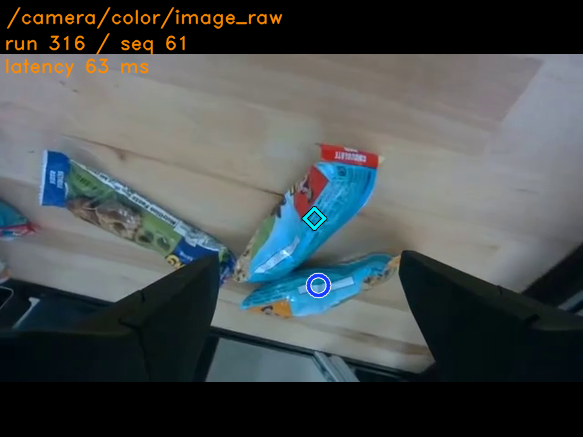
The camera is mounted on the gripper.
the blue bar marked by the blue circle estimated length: 107 millimeters
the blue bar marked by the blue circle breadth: 29 millimeters
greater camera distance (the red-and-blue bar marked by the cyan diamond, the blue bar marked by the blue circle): The blue bar
